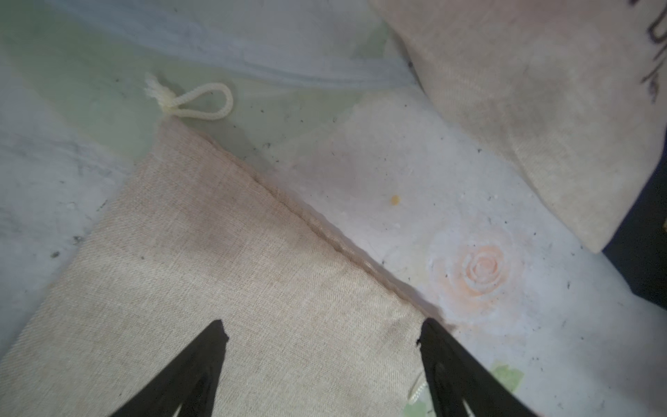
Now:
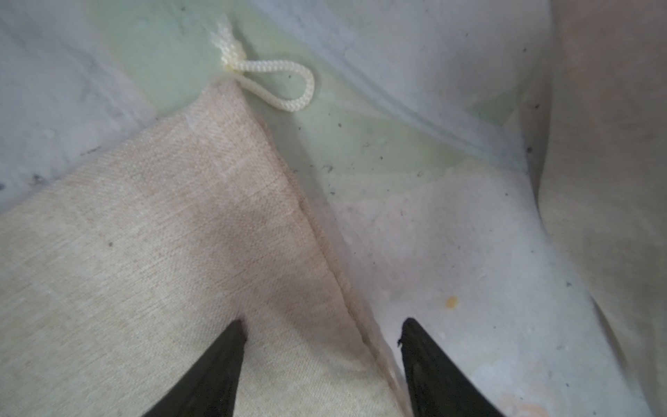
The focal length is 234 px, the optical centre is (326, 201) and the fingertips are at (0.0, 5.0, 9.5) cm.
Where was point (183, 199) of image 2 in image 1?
[175, 208]
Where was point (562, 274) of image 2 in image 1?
[471, 145]
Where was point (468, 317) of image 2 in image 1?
[412, 205]
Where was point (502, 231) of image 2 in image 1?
[413, 133]
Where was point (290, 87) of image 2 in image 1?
[215, 101]
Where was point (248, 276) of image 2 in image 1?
[241, 241]
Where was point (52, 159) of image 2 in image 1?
[81, 221]
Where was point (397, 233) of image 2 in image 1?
[335, 169]
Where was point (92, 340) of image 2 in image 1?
[160, 325]
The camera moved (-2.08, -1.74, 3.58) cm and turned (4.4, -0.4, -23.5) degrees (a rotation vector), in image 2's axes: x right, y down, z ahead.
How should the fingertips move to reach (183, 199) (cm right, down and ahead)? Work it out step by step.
Match in image 1: (175, 208)
Lens distortion: small
Without the rotation = (175, 208) rotated by (-4.4, 0.4, 23.5) degrees = (184, 165)
Disparity in y = 165 - 199 = -34 px
Pixels from centre = 165 - 201 = -36 px
Depth = (focal length * move down - pixels from centre * move ahead) / disparity = (234 * (-1.74) - (-36) * 3.58) / (-34) = (-407.16 - (-128.88)) / (-34) = -278.28 / (-34) = 8.2 cm
Right of the camera = (x - centre x) * depth / focal length = (183 - 326) * 8.2 / 234 = -5.0 cm
Down from the camera = (y - centre y) * depth / focal length = (199 - 201) * 8.2 / 234 = -0.1 cm
From the fingertips = (right, down, depth) - fingertips = (-5.0, -0.1, 8.2) - (0.0, 5.0, 9.5) = (-5.0, -5.1, -1.3) cm
Between the fingers? no
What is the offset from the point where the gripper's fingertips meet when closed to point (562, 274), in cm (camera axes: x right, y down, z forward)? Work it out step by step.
Match in image 1: (471, 145)
Lens distortion: small
Without the rotation = (471, 145) rotated by (-4.4, 0.4, 23.5) degrees = (479, 225)
Disparity in x = 479 - 562 = -83 px
Pixels from centre = 479 - 326 = 153 px
Depth = (focal length * move right - pixels from centre * move ahead) / disparity = (234 * (-2.08) - 153 * 3.58) / (-83) = (-486.72 - 547.74) / (-83) = -1034.46 / (-83) = 12.5 cm
Right of the camera ~ 12.7 cm
Down from the camera ~ 3.6 cm
From the fingertips = (right, down, depth) - fingertips = (12.7, 3.6, 12.5) - (0.0, 5.0, 9.5) = (12.7, -1.4, 3.0) cm
Between the fingers? no
